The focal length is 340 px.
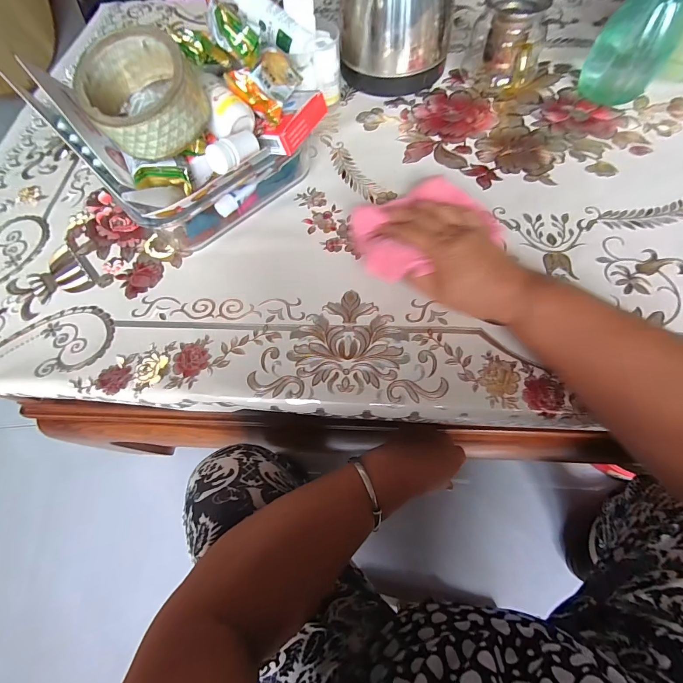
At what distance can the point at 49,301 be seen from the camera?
368 mm

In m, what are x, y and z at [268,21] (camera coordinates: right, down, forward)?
(-0.084, -0.368, 0.388)

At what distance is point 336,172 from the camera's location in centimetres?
41.7

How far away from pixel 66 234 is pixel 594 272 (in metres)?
0.59

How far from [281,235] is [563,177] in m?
0.33

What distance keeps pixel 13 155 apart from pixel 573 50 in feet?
2.68

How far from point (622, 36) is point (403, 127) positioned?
26.1cm

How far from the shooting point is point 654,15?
361mm

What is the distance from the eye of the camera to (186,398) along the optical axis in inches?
12.26

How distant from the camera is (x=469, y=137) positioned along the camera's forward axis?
1.410ft

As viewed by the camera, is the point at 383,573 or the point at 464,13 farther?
the point at 383,573

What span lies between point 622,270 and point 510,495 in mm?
516

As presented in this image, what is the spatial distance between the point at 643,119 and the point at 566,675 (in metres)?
0.58

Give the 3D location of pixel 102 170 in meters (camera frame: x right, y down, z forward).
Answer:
(-0.201, -0.144, 0.283)

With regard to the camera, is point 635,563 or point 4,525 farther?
point 4,525

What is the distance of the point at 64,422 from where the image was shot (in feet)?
1.72

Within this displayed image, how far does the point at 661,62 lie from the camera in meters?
0.40

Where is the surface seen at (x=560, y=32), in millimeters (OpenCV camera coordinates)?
(332, -468, 510)

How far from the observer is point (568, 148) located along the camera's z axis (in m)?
0.41

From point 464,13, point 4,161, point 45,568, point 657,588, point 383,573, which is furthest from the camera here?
point 45,568

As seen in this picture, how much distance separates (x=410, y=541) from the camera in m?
0.69

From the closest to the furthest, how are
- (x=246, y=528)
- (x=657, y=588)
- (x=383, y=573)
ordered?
(x=246, y=528) → (x=657, y=588) → (x=383, y=573)

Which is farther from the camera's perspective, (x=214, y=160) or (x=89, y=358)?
(x=89, y=358)
